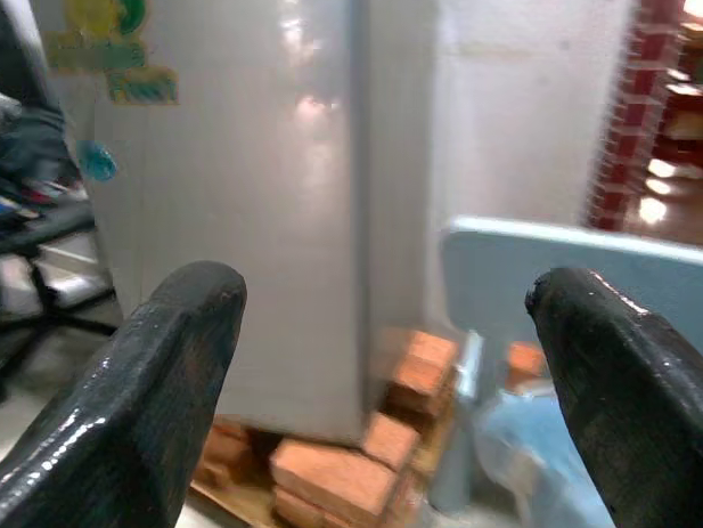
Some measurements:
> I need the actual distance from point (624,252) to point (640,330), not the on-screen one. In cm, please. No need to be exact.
52cm
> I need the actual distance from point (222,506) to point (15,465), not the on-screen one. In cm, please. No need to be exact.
97cm
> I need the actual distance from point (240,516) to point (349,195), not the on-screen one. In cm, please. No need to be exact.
70cm
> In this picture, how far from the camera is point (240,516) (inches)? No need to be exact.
34in
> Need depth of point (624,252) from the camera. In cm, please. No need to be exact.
52cm
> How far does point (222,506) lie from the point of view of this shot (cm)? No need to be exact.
89cm
